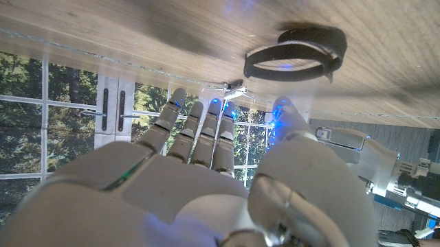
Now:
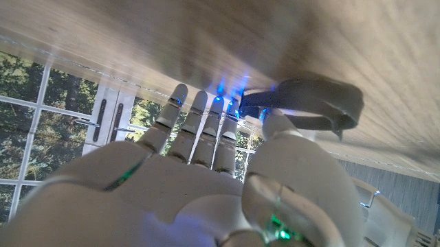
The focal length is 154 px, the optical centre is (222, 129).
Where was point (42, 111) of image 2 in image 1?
[49, 106]
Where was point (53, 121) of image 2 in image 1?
[62, 115]
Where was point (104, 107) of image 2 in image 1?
[107, 96]
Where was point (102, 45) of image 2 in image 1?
[118, 24]
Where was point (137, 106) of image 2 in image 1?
[139, 92]
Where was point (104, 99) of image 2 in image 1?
[106, 88]
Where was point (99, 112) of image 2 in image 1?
[103, 102]
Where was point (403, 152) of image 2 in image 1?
[389, 94]
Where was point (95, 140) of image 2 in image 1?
[104, 129]
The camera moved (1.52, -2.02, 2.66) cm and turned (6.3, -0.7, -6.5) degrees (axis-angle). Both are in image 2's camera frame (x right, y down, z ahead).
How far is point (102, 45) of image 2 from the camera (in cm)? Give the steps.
Match in image 1: (118, 24)
Lens distortion: small, but non-square pixels can throw off triangulation
Estimated depth ~ 13.0 cm
